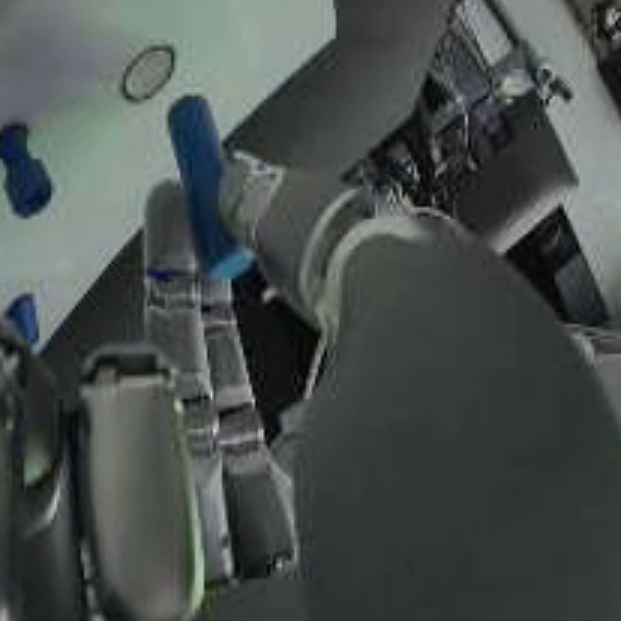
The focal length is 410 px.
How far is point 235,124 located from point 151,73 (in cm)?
9.4

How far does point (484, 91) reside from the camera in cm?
128.7

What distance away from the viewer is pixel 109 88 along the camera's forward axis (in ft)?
0.39

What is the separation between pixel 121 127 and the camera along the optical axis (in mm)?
142

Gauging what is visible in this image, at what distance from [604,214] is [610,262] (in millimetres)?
292

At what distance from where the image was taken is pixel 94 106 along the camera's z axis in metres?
0.12

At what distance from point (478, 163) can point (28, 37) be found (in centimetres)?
153.7

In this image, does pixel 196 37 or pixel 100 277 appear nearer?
pixel 196 37

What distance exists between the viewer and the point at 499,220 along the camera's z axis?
1401 millimetres

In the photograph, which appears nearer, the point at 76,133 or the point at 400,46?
the point at 76,133

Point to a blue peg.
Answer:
[205, 181]

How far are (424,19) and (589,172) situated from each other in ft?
9.70

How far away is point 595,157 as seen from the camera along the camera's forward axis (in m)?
2.42

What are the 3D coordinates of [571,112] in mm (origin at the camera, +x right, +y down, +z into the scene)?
(1846, -1145, 2407)

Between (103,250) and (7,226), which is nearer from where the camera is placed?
(7,226)

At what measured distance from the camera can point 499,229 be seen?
1409mm

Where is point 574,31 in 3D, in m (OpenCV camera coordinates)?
(1.877, -1.616, 2.283)

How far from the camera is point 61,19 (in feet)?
0.27
